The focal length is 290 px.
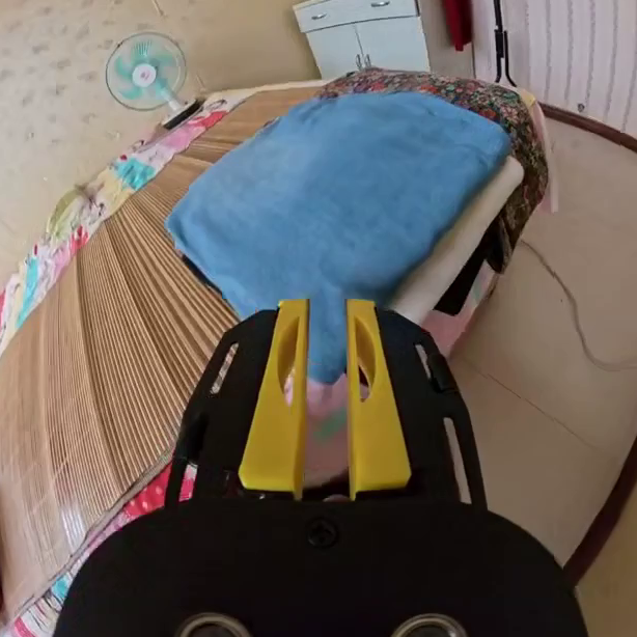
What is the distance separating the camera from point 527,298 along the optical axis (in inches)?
39.53

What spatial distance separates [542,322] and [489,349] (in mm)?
259

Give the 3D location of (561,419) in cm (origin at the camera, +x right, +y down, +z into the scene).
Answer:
(85.2, 36.3, 77.6)

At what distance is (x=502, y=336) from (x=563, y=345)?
0.26 m

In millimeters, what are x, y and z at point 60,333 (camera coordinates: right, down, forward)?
(-598, 39, 521)

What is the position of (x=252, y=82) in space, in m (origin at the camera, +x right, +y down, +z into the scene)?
(-0.420, -1.464, 1.436)

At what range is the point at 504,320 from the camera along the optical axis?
100.4 centimetres

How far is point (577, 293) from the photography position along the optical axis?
0.93 metres

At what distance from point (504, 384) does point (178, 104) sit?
6.683 ft

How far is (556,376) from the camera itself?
2.777ft

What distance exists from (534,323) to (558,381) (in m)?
0.24

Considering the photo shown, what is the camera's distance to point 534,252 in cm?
107.0

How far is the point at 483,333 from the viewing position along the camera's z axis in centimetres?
101.3

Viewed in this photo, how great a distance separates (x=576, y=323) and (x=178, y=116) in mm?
2007

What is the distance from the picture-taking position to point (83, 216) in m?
0.92

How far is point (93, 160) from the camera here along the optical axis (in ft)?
3.82

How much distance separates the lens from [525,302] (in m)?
1.00

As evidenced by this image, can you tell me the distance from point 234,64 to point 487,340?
6.514 ft
